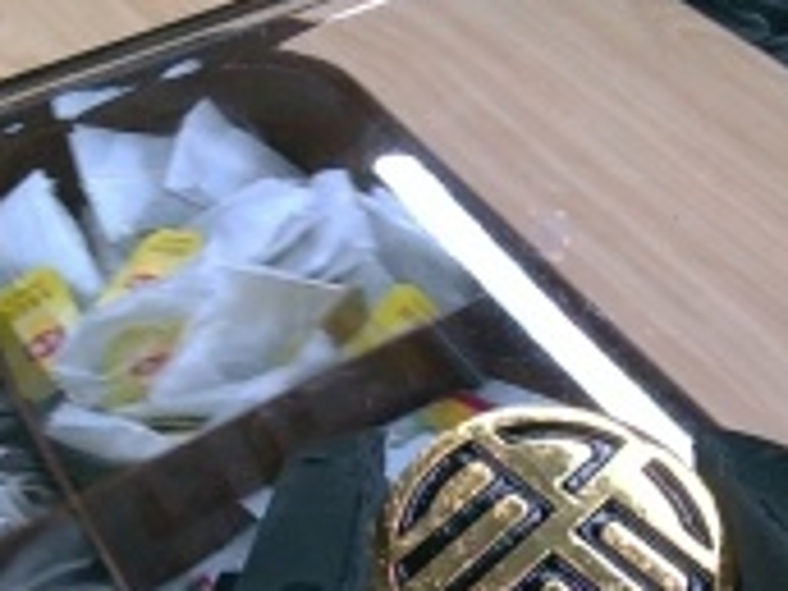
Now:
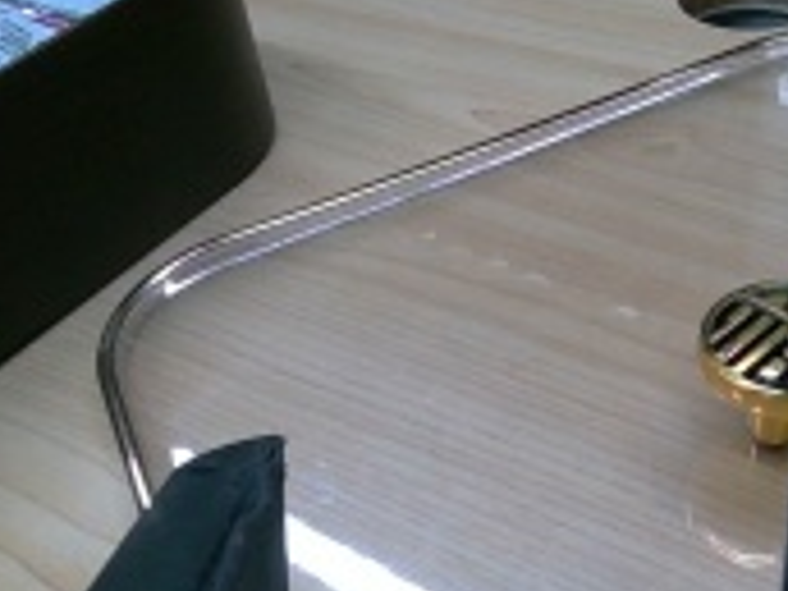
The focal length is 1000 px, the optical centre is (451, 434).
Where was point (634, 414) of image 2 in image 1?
out of view
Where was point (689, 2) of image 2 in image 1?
out of view
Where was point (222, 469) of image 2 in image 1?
on the gripper
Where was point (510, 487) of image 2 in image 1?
out of view
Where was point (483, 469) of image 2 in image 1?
out of view
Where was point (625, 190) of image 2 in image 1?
out of view
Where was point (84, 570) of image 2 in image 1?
out of view
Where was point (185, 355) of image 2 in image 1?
out of view
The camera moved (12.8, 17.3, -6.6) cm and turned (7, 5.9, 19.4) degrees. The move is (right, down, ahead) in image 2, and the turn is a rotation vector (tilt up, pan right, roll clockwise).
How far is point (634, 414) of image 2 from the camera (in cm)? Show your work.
Same point in image 1: out of view, so can't triangulate
Depth by eye ≈ 21.8 cm
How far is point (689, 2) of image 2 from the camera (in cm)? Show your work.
Same point in image 1: out of view, so can't triangulate
Depth by eye ≈ 34.4 cm
